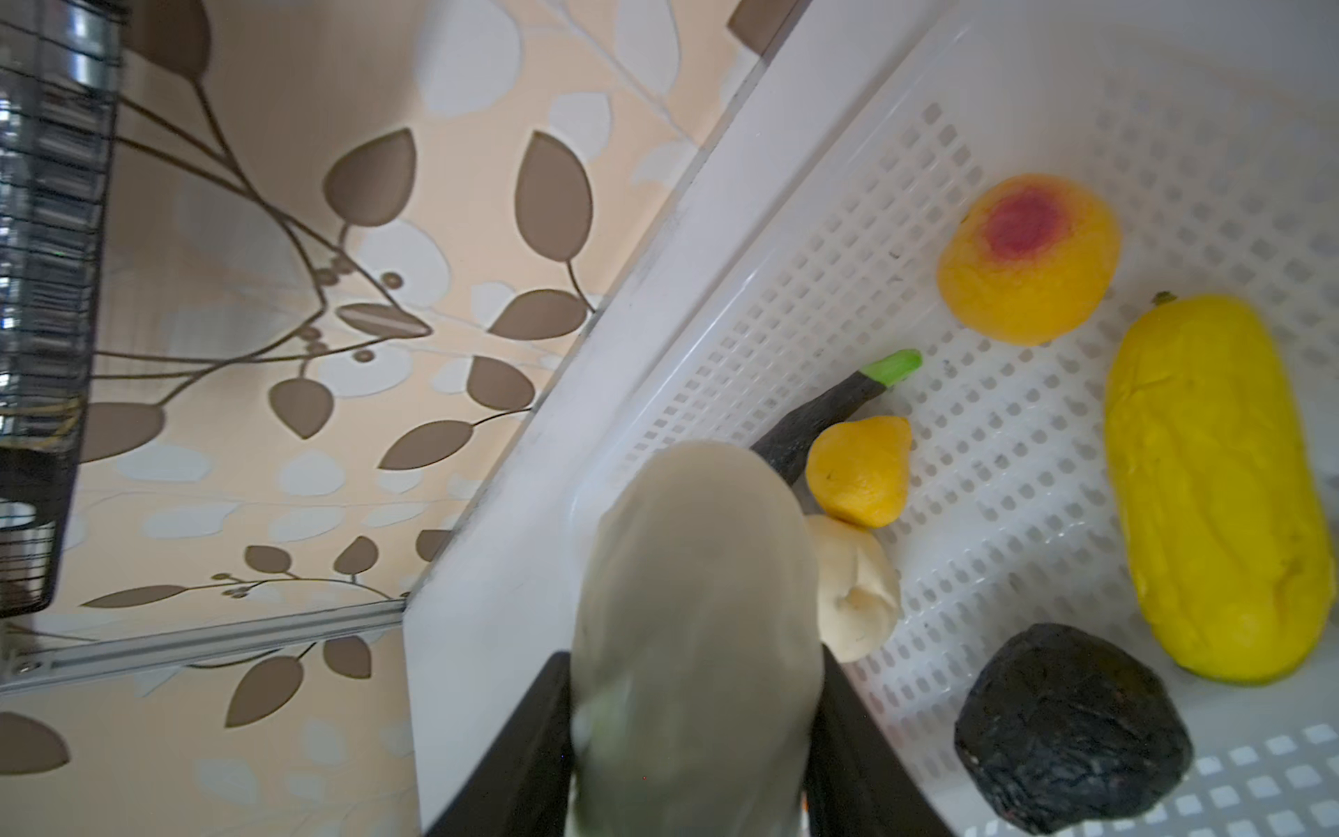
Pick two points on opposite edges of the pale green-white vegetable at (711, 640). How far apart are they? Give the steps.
Real size ≈ 4.3 cm
Edge pixels: (574, 637), (822, 644)
Apparent size = √((822 − 574)² + (644 − 637)²) = 248 px
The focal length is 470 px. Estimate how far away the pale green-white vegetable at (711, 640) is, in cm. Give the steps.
Depth = focal length × real size / apparent size = 470 × 4.3 / 248 = 8.1 cm
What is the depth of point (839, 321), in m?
0.258
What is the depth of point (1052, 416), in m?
0.221
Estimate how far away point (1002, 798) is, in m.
0.176
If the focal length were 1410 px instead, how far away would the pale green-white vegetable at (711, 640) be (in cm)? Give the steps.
Depth = focal length × real size / apparent size = 1410 × 4.3 / 248 = 24.4 cm
